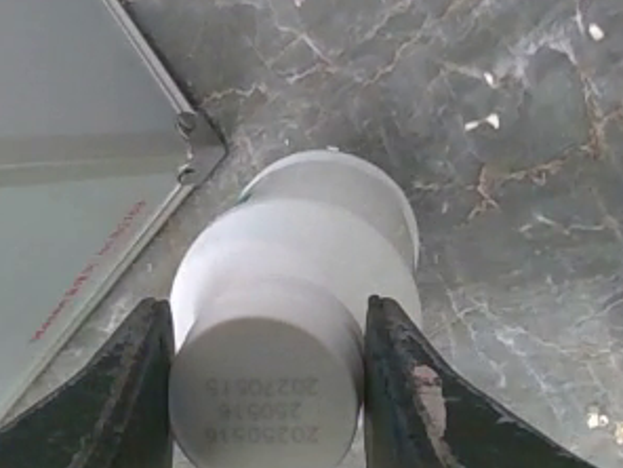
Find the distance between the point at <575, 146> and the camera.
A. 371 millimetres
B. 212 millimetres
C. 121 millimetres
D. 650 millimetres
B. 212 millimetres
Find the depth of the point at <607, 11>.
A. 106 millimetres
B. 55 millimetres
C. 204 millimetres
C. 204 millimetres
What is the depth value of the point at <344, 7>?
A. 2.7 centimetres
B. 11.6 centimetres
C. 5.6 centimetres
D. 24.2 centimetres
D. 24.2 centimetres
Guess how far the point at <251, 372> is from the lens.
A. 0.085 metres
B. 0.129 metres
B. 0.129 metres
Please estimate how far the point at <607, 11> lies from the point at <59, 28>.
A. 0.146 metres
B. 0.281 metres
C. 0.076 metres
A. 0.146 metres
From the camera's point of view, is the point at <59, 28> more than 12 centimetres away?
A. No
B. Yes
B. Yes
